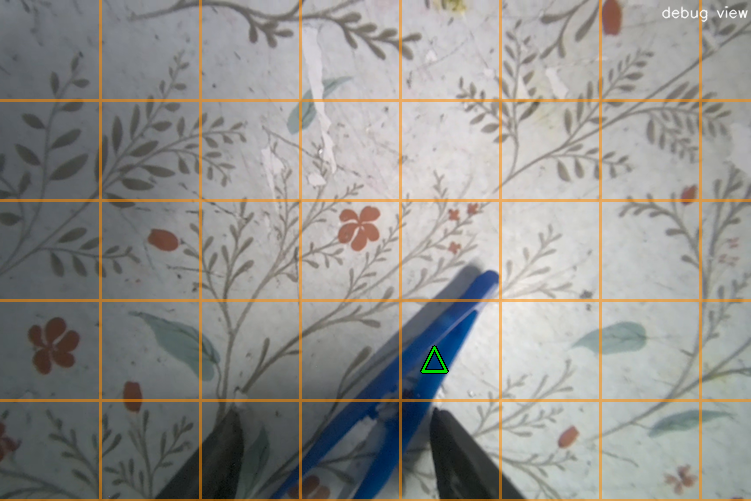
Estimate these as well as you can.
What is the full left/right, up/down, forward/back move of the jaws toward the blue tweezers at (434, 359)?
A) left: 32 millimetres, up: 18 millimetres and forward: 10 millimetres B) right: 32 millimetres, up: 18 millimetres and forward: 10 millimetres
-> B) right: 32 millimetres, up: 18 millimetres and forward: 10 millimetres
